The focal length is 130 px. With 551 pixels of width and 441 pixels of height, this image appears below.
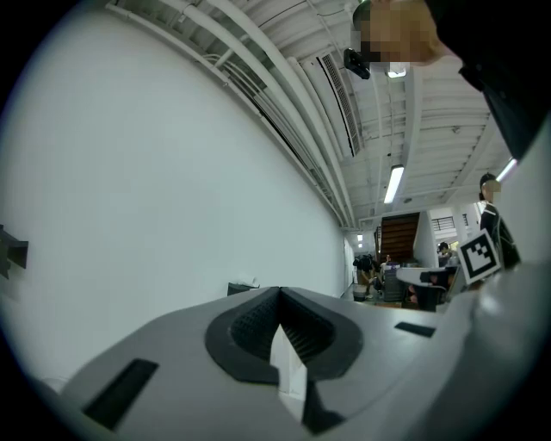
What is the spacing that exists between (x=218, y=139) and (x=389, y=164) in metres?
2.67

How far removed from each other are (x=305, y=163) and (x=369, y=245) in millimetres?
4953

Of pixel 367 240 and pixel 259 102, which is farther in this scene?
pixel 367 240

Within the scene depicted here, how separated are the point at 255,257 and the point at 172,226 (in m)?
0.56

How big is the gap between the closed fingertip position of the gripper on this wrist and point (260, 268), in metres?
0.87

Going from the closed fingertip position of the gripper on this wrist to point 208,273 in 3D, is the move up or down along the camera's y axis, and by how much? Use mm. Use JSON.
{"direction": "down", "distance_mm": 227}

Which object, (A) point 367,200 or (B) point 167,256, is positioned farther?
(A) point 367,200

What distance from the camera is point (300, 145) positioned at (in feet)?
4.85

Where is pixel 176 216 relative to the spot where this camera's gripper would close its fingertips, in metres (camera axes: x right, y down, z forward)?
(-0.477, -0.068, 0.410)

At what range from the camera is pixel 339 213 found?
321.2 cm

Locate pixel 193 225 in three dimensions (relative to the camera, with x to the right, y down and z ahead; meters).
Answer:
(-0.416, 0.028, 0.585)

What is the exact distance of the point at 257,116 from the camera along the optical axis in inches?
45.03

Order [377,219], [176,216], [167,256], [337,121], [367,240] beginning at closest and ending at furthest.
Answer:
1. [167,256]
2. [176,216]
3. [337,121]
4. [377,219]
5. [367,240]

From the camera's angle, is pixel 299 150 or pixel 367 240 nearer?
pixel 299 150

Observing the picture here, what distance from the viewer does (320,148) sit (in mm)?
1489

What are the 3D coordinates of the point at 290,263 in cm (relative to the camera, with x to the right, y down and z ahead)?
(14.2, 44.0, 127.0)

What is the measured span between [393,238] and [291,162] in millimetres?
4356

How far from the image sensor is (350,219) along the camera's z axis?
3.46 metres

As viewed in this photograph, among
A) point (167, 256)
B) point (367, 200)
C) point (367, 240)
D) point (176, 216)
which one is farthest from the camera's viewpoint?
point (367, 240)

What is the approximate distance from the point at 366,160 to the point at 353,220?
1991 mm

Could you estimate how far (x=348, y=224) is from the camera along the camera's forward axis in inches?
145.57

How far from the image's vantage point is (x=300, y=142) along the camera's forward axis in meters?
1.43

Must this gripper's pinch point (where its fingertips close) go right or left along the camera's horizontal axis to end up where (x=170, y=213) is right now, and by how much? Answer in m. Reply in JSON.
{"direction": "left", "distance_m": 0.493}

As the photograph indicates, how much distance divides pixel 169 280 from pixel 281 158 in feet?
4.94

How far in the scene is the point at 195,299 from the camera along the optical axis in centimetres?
51.4

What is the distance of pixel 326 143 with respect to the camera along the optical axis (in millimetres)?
1309

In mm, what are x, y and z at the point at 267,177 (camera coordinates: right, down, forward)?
(-84, -393, 1159)
